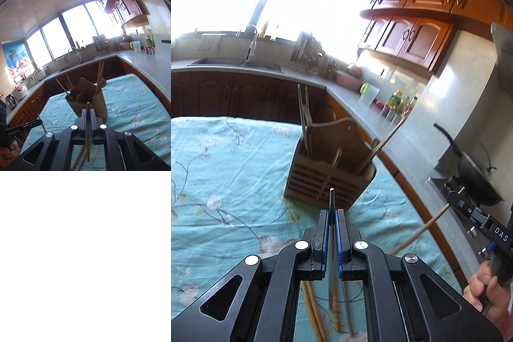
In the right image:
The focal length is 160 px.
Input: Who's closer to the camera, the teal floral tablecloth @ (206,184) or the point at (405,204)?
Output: The teal floral tablecloth @ (206,184)
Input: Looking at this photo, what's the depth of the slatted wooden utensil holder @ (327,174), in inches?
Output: 11.4 inches
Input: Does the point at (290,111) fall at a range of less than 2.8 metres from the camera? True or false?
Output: True
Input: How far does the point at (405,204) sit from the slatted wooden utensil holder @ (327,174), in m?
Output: 0.337 metres
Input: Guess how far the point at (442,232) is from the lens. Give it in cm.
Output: 44.0 centimetres
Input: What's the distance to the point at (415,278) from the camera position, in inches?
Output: 2.3 inches
